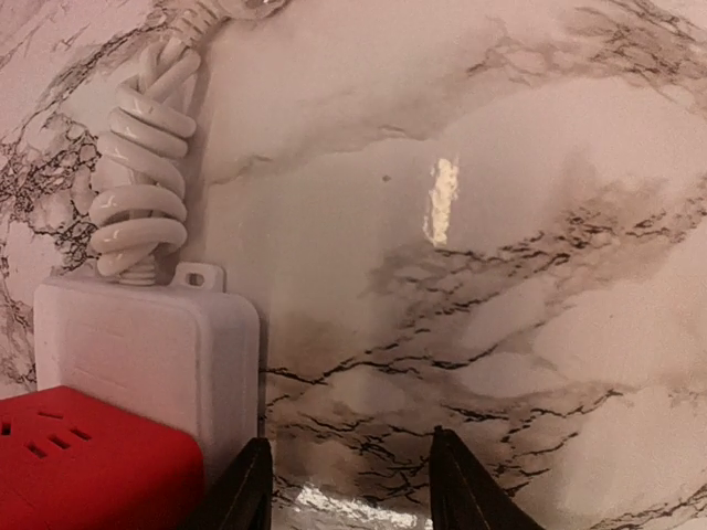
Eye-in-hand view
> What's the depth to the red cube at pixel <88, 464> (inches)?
It's 2.2 in away.
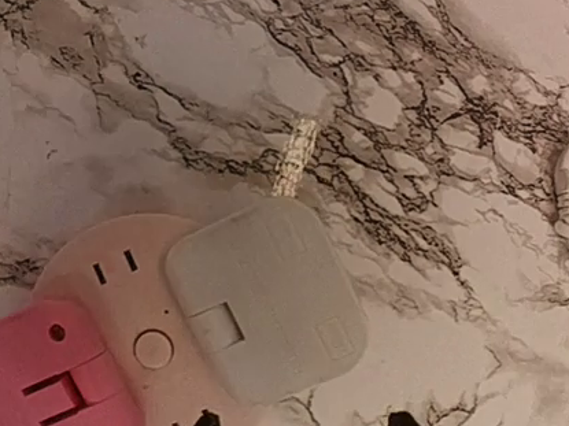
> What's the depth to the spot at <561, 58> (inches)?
It's 10.5 in away.
